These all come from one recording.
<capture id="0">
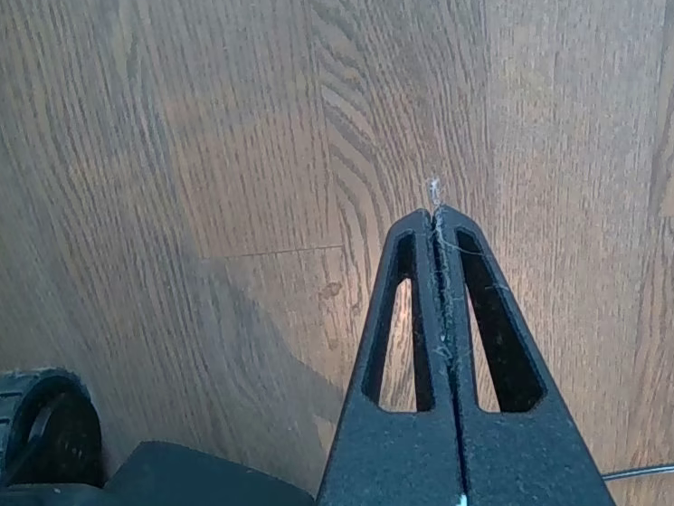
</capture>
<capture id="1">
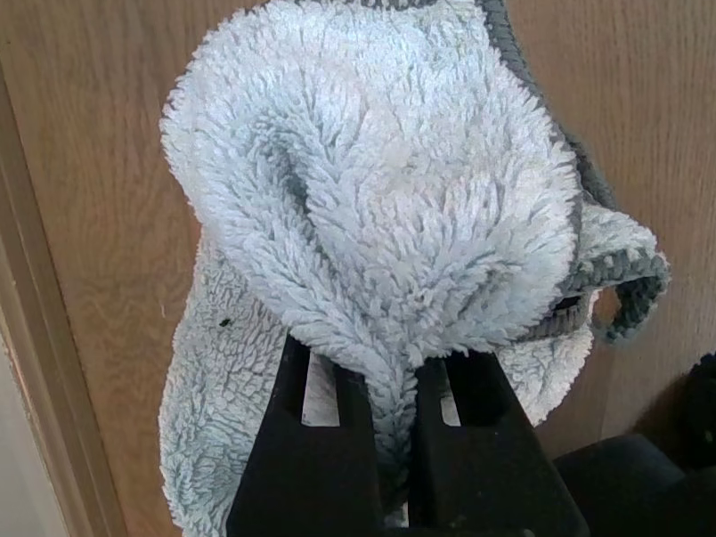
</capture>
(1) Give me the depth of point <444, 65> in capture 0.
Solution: 16.4 inches.
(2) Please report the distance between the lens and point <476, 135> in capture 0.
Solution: 17.1 inches.
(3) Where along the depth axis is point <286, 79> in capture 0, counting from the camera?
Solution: 17.0 inches.
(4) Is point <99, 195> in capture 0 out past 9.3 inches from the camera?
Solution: Yes.
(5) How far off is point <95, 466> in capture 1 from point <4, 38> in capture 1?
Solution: 15.3 inches.
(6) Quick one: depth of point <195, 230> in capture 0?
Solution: 19.3 inches.
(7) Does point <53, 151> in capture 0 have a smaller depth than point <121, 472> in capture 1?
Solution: Yes.
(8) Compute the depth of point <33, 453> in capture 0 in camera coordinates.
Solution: 18.3 inches.
